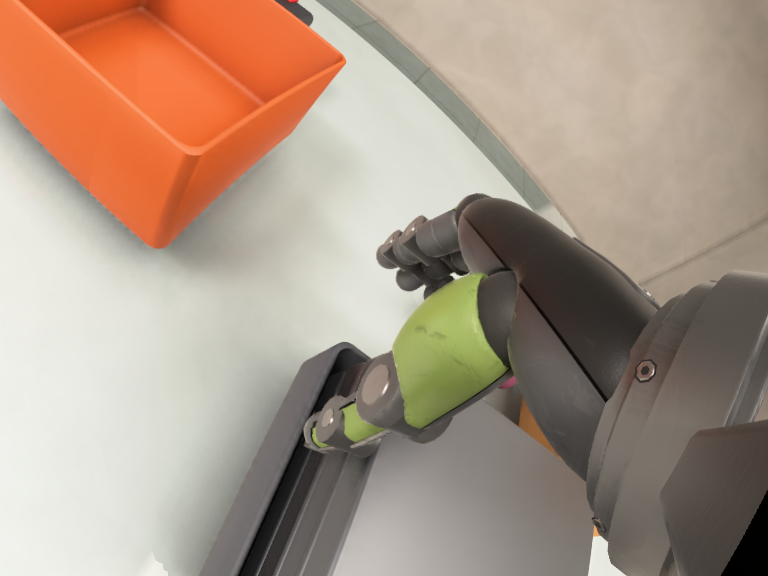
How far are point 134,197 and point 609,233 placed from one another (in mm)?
3975

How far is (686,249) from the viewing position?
121.23 inches

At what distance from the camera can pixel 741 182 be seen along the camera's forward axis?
2375 millimetres

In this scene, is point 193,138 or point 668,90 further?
point 668,90

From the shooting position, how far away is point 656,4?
1.784 meters

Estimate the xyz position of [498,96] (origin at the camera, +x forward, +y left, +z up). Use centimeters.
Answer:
(281.4, -95.1, 159.1)

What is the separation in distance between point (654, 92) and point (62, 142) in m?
3.519

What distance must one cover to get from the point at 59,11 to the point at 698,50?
360.7cm

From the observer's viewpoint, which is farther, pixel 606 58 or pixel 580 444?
pixel 606 58

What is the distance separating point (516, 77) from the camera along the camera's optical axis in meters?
2.648

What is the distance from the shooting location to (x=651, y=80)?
2.220 meters

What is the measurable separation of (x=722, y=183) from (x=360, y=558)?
160.80 inches

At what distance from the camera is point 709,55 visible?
1841mm

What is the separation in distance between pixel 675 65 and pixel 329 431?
351.5 centimetres

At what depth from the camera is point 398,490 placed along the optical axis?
0.135m

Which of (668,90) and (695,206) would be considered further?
(695,206)

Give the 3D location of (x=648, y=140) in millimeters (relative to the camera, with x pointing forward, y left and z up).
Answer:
(2568, -2266, 1264)

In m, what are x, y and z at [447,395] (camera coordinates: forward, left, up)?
(0.094, -0.016, -0.027)

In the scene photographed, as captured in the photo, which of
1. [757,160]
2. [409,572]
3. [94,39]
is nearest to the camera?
[409,572]

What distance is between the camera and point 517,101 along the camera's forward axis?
2789 mm

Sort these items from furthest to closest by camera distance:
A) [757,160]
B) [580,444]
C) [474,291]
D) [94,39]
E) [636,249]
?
[636,249]
[757,160]
[94,39]
[474,291]
[580,444]

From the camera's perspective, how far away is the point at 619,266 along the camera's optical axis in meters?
3.529

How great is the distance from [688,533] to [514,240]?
0.086m
